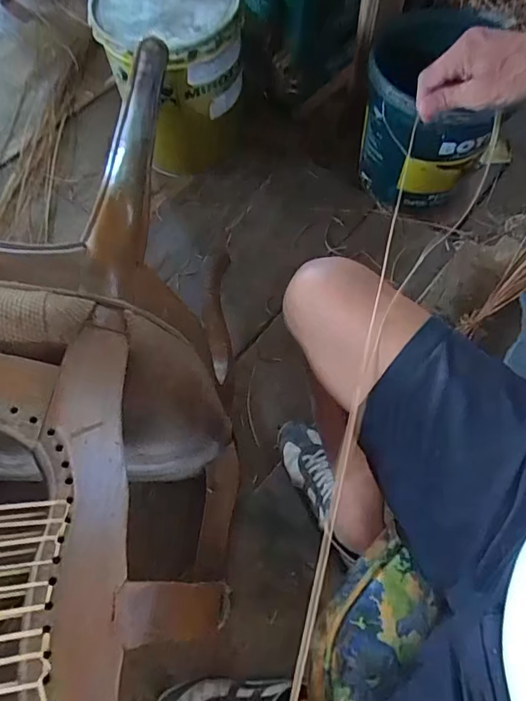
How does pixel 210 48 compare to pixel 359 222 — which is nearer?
pixel 210 48

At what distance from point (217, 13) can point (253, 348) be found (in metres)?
0.640

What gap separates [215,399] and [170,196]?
65.9 centimetres

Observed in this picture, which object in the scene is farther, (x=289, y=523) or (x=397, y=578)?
(x=289, y=523)

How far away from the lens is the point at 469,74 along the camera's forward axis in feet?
1.557

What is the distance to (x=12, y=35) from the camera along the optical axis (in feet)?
4.710

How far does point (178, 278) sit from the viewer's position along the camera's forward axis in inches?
41.81

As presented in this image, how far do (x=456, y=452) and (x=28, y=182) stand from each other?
3.764 ft

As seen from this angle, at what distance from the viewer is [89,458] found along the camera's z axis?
415 millimetres

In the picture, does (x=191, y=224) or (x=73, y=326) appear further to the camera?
(x=191, y=224)

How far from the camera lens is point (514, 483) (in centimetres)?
45.4

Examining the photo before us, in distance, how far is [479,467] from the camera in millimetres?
470

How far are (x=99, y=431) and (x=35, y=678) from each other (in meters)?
0.174

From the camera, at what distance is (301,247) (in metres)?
1.143

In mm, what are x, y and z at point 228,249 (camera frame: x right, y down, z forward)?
(-78, -229, 1109)

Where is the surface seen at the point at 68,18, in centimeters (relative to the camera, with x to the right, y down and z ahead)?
(-55.6, -94.6, 136.7)

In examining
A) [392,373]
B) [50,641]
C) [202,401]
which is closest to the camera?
[50,641]

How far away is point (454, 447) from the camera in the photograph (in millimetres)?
479

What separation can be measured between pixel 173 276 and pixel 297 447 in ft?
1.487

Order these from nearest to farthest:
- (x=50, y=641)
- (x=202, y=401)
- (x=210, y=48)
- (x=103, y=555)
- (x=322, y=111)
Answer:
(x=50, y=641) < (x=103, y=555) < (x=202, y=401) < (x=210, y=48) < (x=322, y=111)

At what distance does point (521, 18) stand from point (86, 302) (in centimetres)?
178.4

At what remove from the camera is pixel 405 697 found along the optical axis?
1.454 ft

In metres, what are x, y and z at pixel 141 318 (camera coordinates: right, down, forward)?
(-0.124, -0.033, 0.506)
